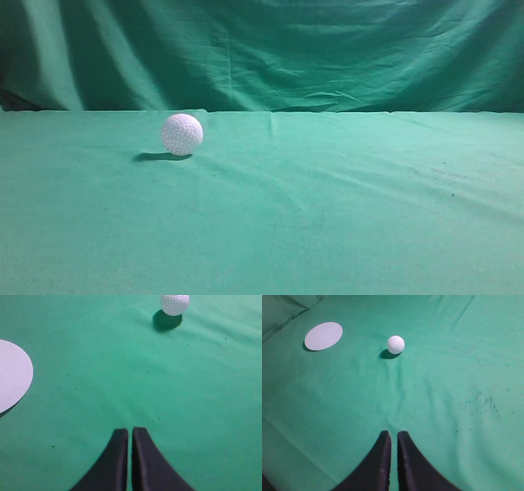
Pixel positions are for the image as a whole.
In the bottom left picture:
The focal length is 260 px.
Input: Which is farther from the spot the photo was taken from, the point at <107, 358> or the point at <27, 447>?
Output: My answer is the point at <107, 358>.
Input: Can you measure the point at <69, 483> to the point at <17, 363> in inches?
Output: Just about 6.6 inches.
Input: Camera distance of the point at <69, 483> in inches?
Output: It's about 10.4 inches away.
Input: what's the real distance the point at <82, 404> to the point at <113, 360>
(in inches)
Output: I'd say 2.9 inches.
Input: How far off is the point at <17, 363> from whoever took this picture in inches?
Output: Estimated at 13.2 inches.
Input: How far is the point at <247, 335> away from the point at <27, 447> in inches?
Output: Close to 12.2 inches.
